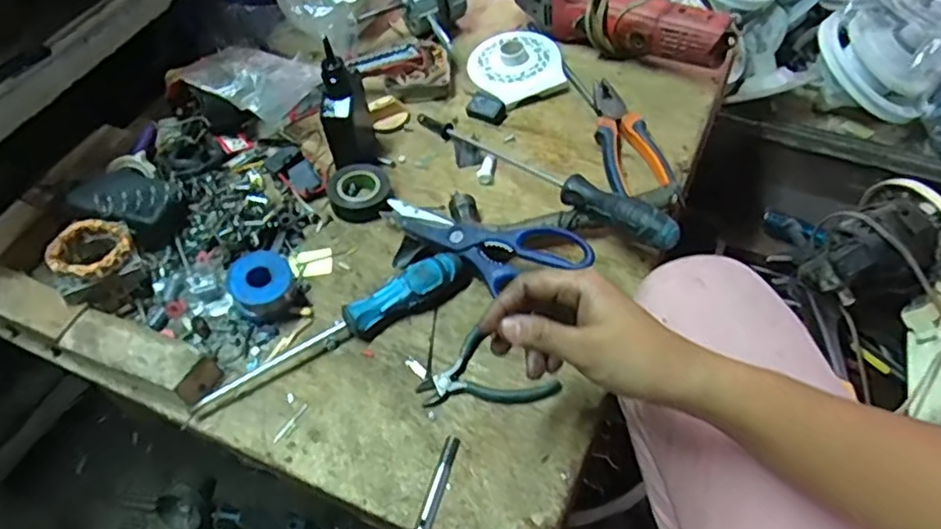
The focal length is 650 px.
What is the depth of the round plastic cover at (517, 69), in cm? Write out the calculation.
Edge pixels: (470, 81), (559, 48)
Physical span across the view ≈ 10.9 cm
Span in the image = √((559 - 470)² + (81 - 48)²) = 95 px
Depth = focal length · physical span / span in the image = 650 · 10.9 / 95 = 74.6 cm
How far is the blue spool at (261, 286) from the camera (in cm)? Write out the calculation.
Edge pixels: (247, 253), (281, 320)
Physical span across the view ≈ 6.6 cm
Span in the image = √((281 - 247)² + (320 - 253)²) = 75 px
Depth = focal length · physical span / span in the image = 650 · 6.6 / 75 = 57.2 cm
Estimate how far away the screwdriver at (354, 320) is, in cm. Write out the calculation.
Edge pixels: (187, 424), (461, 259)
Physical span across the view ≈ 27.0 cm
Span in the image = √((461 - 187)² + (424 - 259)²) = 320 px
Depth = focal length · physical span / span in the image = 650 · 27.0 / 320 = 54.8 cm
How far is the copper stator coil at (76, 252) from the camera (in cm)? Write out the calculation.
Edge pixels: (45, 249), (134, 249)
Physical span across the view ≈ 7.8 cm
Span in the image = 134 - 45 = 89 px
Depth = focal length · physical span / span in the image = 650 · 7.8 / 89 = 57.0 cm
